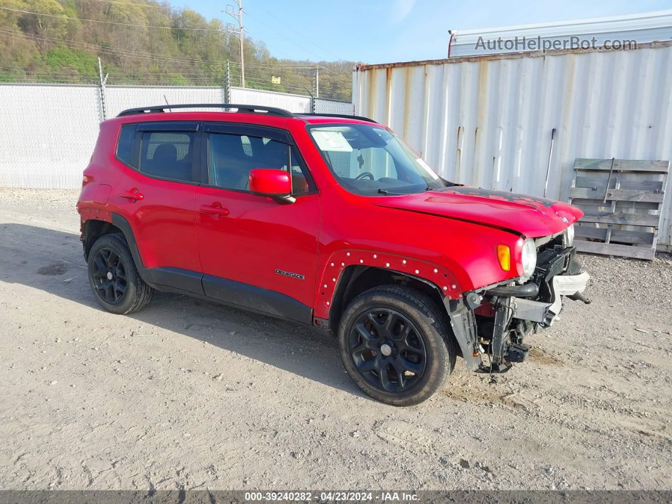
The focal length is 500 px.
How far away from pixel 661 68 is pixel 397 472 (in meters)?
7.11

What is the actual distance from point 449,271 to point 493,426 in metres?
1.05

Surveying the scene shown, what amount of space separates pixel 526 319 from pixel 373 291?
38.8 inches

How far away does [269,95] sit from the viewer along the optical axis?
14250 millimetres

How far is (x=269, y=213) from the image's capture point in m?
3.72

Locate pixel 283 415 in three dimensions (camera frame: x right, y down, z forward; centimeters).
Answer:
(-34, 107, 325)

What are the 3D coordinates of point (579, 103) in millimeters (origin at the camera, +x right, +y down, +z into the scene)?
(3634, -2227, 7445)

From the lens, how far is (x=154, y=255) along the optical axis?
179 inches

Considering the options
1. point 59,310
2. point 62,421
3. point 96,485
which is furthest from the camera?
point 59,310

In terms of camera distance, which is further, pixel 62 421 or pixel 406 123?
pixel 406 123

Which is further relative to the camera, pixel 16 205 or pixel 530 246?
pixel 16 205

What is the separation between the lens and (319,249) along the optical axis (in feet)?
11.4

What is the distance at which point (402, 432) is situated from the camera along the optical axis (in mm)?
3070

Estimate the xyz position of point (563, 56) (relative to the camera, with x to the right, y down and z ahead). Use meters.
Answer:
(3.41, -2.92, 7.45)

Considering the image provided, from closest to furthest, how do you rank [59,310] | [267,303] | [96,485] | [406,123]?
[96,485] < [267,303] < [59,310] < [406,123]

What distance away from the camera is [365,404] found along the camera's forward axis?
11.2ft

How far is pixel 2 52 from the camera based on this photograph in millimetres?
45000

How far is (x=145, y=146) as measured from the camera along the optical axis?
4.67 meters

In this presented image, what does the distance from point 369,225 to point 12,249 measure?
253 inches

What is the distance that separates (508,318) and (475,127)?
5648 millimetres

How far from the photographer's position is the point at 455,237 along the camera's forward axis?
9.80 feet

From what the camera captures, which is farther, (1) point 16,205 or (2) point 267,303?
(1) point 16,205

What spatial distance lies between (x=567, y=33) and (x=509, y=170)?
2.58 metres
